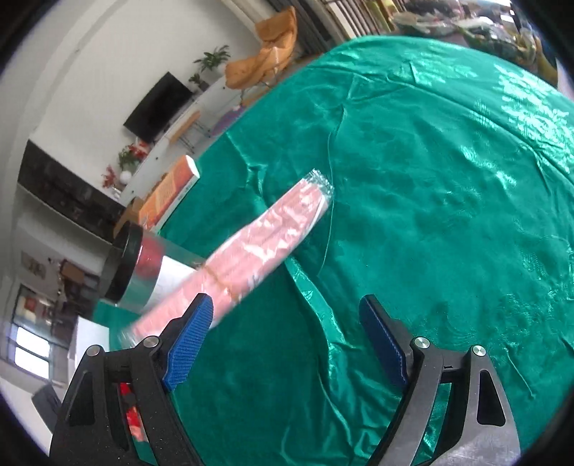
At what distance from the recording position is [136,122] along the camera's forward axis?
2.01 metres

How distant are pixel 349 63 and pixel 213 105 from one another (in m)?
2.39

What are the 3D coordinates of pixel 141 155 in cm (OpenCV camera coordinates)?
(-180.7, -104.4, 225.3)

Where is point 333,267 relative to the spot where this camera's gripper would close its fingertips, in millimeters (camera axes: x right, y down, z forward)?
(37, -13, 41)

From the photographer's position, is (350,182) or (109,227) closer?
(350,182)

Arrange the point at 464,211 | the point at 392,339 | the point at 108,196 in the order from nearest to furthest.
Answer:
the point at 392,339
the point at 464,211
the point at 108,196

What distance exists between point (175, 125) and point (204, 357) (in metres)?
2.67

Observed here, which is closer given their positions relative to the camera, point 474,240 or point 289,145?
point 474,240

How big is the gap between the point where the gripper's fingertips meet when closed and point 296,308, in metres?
0.05

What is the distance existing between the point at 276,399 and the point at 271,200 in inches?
7.92

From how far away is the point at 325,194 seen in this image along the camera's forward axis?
7.69 inches

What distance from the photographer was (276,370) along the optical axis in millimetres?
158

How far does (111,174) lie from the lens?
7.467ft

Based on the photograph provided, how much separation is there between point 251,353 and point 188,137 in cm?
270.2

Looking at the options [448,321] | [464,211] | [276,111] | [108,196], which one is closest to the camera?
[448,321]

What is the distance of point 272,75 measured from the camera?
139.9 centimetres

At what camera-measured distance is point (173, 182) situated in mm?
439

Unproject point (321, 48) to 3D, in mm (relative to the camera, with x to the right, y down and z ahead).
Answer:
(382, -1944, 1640)

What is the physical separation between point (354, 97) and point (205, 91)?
2514mm

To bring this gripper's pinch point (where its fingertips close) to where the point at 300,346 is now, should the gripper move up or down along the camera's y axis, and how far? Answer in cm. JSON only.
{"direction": "down", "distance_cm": 4.8}

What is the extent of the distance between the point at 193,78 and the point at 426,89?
2737 mm

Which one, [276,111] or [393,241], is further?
[276,111]

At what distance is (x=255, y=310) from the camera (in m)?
0.20

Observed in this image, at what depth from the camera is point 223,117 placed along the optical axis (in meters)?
2.20

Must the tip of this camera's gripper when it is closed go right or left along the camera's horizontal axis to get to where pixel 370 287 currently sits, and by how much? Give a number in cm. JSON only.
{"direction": "right", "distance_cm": 6.0}

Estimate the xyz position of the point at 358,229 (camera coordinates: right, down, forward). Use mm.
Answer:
(60, -7, 173)

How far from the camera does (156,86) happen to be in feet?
6.04
